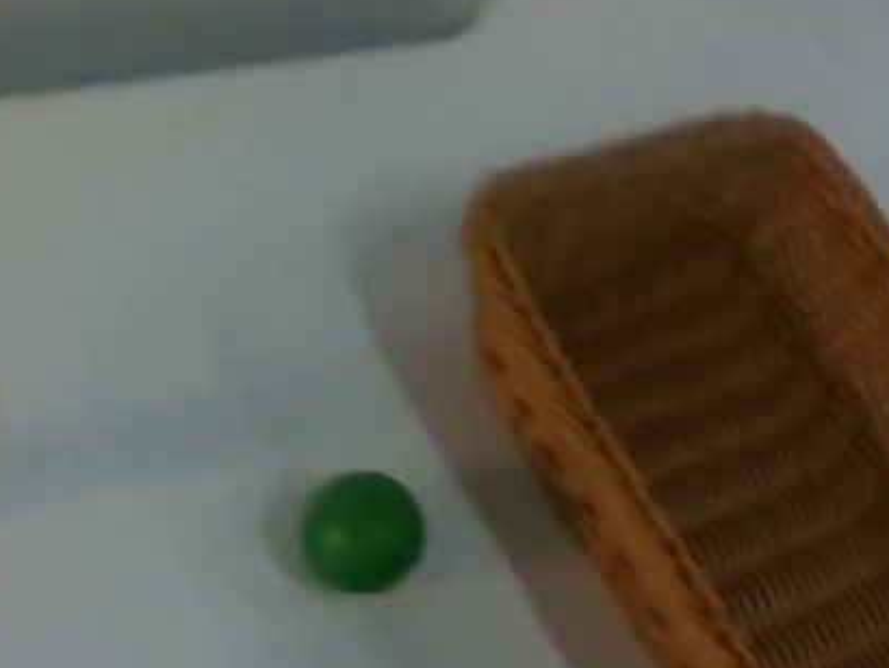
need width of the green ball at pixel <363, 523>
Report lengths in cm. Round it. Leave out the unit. 4
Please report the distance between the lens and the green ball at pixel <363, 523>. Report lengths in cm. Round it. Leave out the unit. 45
